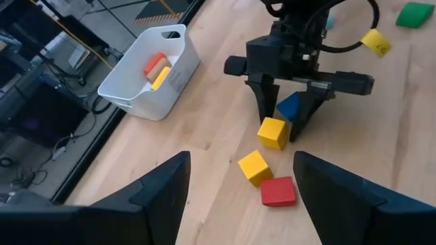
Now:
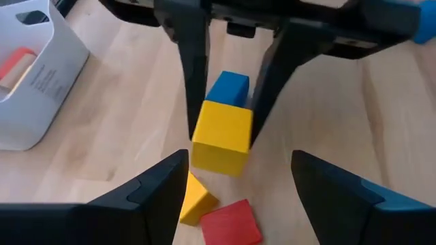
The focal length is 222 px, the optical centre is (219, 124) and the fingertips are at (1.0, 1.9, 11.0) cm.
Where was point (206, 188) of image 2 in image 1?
[267, 164]
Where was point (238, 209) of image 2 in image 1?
[284, 182]
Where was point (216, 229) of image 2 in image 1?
[269, 191]
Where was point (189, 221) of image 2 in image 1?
[253, 182]
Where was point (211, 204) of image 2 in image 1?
[269, 175]
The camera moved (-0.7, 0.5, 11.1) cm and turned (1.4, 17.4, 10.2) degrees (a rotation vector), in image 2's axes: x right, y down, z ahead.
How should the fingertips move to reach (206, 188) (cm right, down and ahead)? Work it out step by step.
Match in image 1: (267, 164)
Lens distortion: small
With the camera's turn undone = (267, 164) rotated by (-1.4, -17.4, -10.2) degrees = (206, 166)
Parallax in y = 166 - 188 = -22 px
Pixels from centre = 166 - 124 = 42 px
Depth = (focal length · move down - pixels from centre · move ahead) / parallax = (222 · 0.5 - 42 · 11.1) / (-22) = (111 - 466.2) / (-22) = -355.2 / (-22) = 16.1 cm
Right of the camera = (x - centre x) · depth / focal length = (206 - 219) · 16.1 / 222 = -0.9 cm
Down from the camera = (y - centre y) · depth / focal length = (188 - 124) · 16.1 / 222 = 4.6 cm
Offset = (right, down, depth) - fingertips = (-0.9, 4.6, 16.1) - (1.0, 1.9, 11.0) = (-1.9, 2.7, 5.1) cm
Between the fingers? no
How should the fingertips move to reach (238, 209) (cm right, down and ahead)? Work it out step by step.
Match in image 1: (284, 182)
Lens distortion: small
With the camera's turn undone = (284, 182) rotated by (-1.4, -17.4, -10.2) degrees = (225, 179)
Parallax in y = 179 - 209 = -30 px
Pixels from centre = 179 - 124 = 55 px
Depth = (focal length · move down - pixels from centre · move ahead) / parallax = (222 · 0.5 - 55 · 11.1) / (-30) = (111 - 610.5) / (-30) = -499.5 / (-30) = 16.6 cm
Right of the camera = (x - centre x) · depth / focal length = (238 - 219) · 16.6 / 222 = 1.4 cm
Down from the camera = (y - centre y) · depth / focal length = (209 - 124) · 16.6 / 222 = 6.4 cm
Offset = (right, down, depth) - fingertips = (1.4, 6.4, 16.6) - (1.0, 1.9, 11.0) = (0.4, 4.5, 5.6) cm
Between the fingers? no
